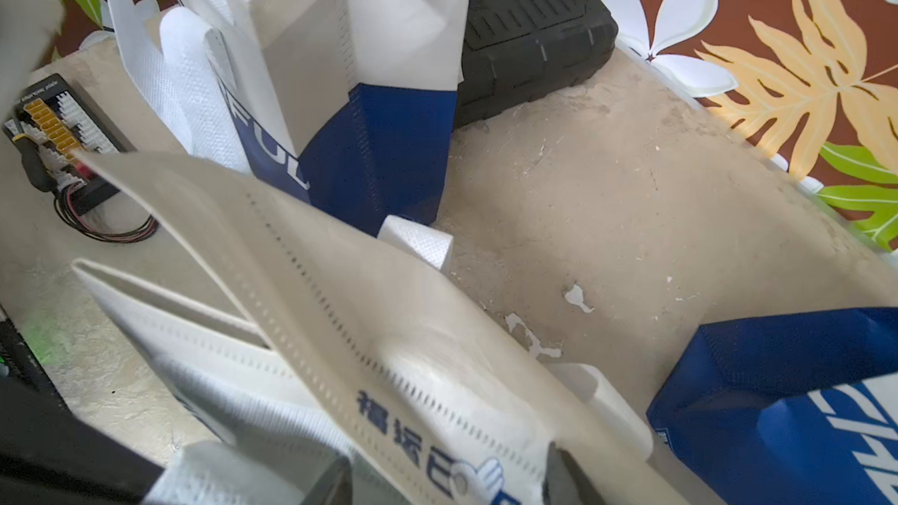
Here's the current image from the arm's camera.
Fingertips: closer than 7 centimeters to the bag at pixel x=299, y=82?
No
